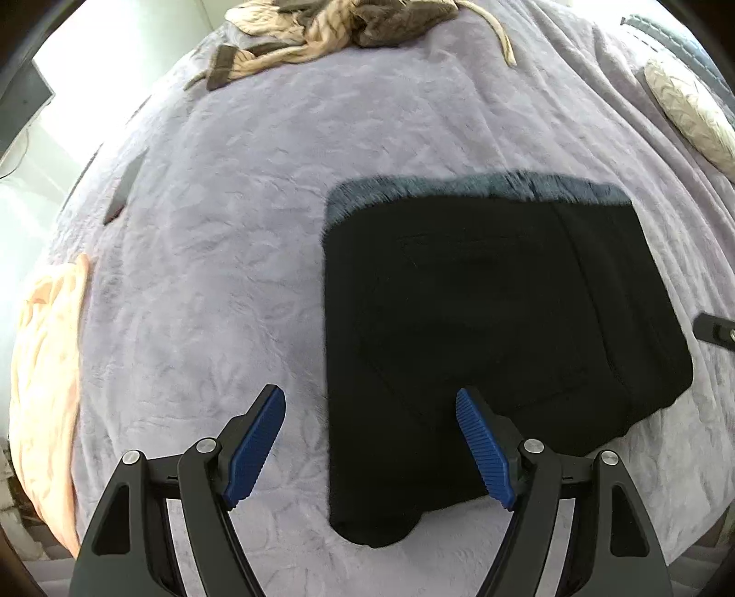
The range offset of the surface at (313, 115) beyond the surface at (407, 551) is 5.7 inches.
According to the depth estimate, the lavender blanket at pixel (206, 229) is 9.8 inches from the camera.
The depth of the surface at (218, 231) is 9.7 inches.
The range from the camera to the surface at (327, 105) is 11.0 inches.
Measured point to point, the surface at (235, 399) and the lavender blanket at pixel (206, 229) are 6.9 inches apart.
